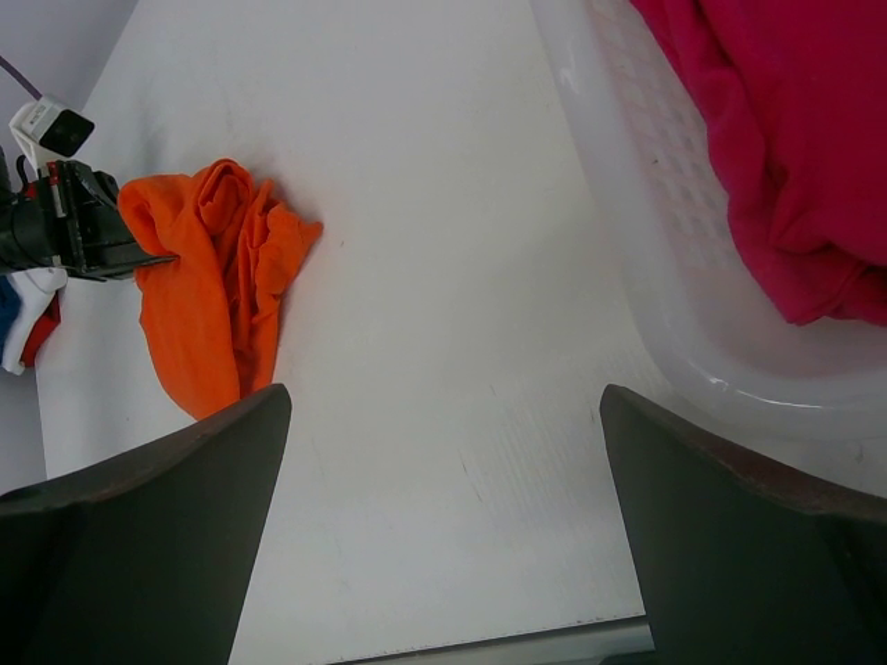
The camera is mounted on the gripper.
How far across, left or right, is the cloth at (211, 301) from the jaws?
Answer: About 17.2 centimeters to the left, I think.
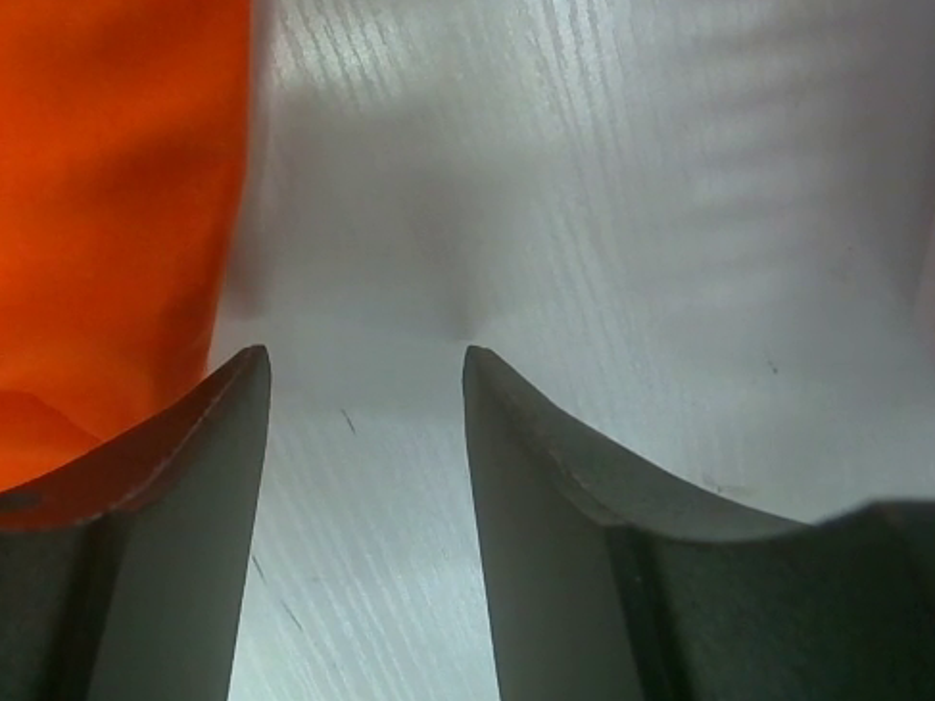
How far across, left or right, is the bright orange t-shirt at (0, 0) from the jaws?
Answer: About 6.6 centimeters to the left, I think.
